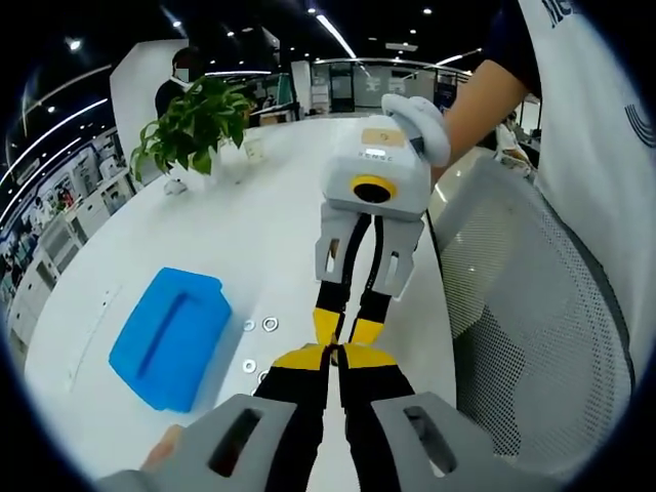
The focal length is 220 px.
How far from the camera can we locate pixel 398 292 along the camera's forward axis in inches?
6.01

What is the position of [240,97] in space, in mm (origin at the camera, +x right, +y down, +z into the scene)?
(-265, -431, 477)

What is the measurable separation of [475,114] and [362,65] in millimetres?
6449

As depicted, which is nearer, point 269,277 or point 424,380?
point 424,380

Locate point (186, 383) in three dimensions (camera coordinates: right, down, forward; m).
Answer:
(-0.159, 0.151, 0.159)

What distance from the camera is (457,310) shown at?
245mm

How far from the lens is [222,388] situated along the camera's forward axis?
169 millimetres

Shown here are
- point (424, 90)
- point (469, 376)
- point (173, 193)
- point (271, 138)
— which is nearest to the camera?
point (469, 376)

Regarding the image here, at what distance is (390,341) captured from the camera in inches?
8.20

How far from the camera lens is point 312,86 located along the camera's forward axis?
16.304ft

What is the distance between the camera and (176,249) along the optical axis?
13.95 inches

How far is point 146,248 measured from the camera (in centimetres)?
36.7

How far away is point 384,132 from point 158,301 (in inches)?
12.82

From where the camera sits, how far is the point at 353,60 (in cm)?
428.8

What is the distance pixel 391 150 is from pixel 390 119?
3.0cm

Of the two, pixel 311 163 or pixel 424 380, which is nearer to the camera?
pixel 424 380

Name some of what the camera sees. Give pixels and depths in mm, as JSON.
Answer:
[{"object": "container", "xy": [169, 333], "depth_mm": 212}]

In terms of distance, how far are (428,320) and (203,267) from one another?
1.125ft
